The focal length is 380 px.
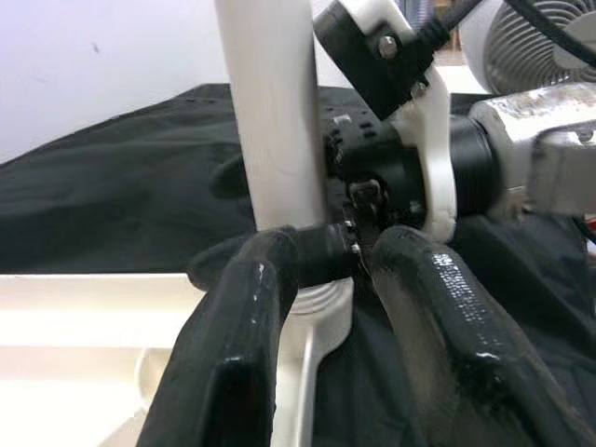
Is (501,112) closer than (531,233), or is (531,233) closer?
(501,112)

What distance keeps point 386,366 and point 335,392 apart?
33 millimetres

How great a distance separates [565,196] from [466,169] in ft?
0.140

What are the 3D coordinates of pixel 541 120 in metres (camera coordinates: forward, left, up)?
(0.159, -0.101, 0.043)

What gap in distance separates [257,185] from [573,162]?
5.22 inches

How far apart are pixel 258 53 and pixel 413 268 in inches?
4.39

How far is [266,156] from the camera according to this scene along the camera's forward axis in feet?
0.548

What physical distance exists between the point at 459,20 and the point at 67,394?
0.836 feet

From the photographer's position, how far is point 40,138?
0.442m

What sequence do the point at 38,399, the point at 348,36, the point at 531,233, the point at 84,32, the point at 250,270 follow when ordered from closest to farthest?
the point at 250,270 < the point at 348,36 < the point at 38,399 < the point at 531,233 < the point at 84,32

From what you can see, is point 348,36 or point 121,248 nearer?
point 348,36

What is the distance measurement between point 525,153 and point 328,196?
0.285 feet

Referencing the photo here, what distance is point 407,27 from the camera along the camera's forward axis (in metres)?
0.131

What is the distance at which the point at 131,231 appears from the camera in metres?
0.333

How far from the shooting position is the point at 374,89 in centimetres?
14.2

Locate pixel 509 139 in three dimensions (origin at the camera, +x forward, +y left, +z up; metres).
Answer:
(0.158, -0.087, 0.035)

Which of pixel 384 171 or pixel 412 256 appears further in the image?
pixel 384 171

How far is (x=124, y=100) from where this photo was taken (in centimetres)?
52.8

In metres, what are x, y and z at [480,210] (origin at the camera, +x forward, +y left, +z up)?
(0.176, -0.082, 0.006)

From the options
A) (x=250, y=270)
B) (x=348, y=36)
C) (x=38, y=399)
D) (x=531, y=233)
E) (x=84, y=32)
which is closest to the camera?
(x=250, y=270)

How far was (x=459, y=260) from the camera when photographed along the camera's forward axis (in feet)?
0.237

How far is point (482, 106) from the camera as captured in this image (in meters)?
0.173

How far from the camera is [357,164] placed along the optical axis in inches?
6.34
